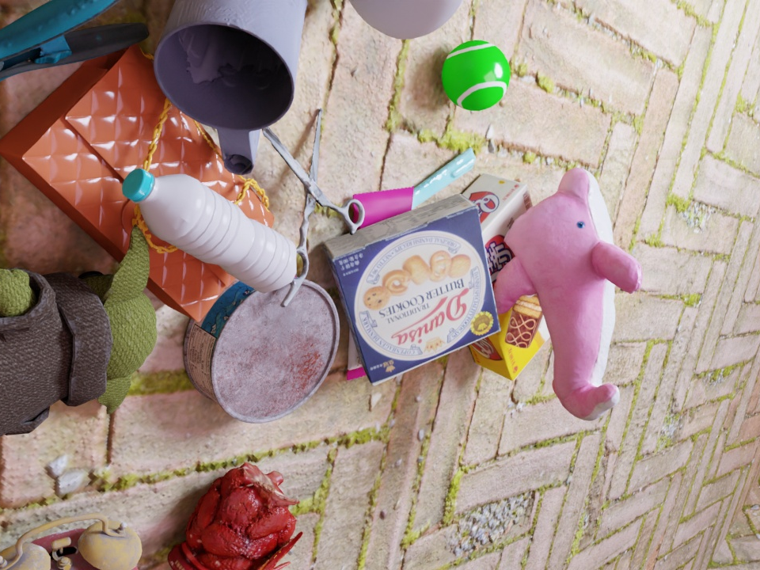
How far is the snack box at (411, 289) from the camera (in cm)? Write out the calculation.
Endpoints: (346, 313), (487, 264)
Physical size ~ 14.4 cm
Size in the image = sqrt((487 - 346)**2 + (313 - 264)**2) = 149 px
Focal length ~ 730 px
Depth = focal length * physical size / size in the image = 730 * 14.4 / 149 = 70.6 cm
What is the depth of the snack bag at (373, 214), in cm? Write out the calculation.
Endpoints: (370, 192), (363, 376)
Physical size ~ 18.2 cm
Size in the image = sqrt((370 - 363)**2 + (376 - 192)**2) = 184 px
Depth = focal length * physical size / size in the image = 730 * 18.2 / 184 = 72.2 cm
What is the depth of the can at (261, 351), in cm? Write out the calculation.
Endpoints: (183, 351), (336, 351)
Physical size ~ 13.1 cm
Size in the image = 336 - 183 = 153 px
Depth = focal length * physical size / size in the image = 730 * 13.1 / 153 = 62.5 cm
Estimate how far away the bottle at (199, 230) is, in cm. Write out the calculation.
Endpoints: (126, 176), (291, 282)
Physical size ~ 13.0 cm
Size in the image = sqrt((291 - 126)**2 + (282 - 176)**2) = 196 px
Depth = focal length * physical size / size in the image = 730 * 13.0 / 196 = 48.4 cm
